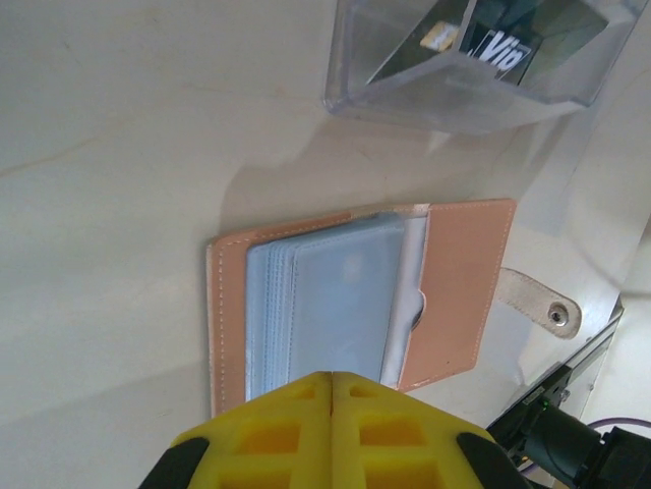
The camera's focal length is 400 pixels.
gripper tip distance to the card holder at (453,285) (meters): 0.13
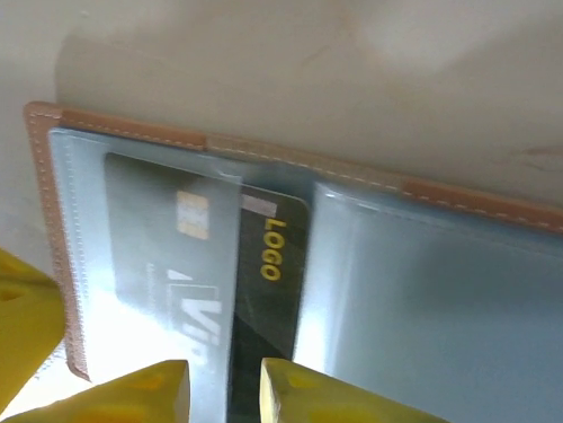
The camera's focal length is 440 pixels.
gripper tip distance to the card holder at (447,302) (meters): 0.05
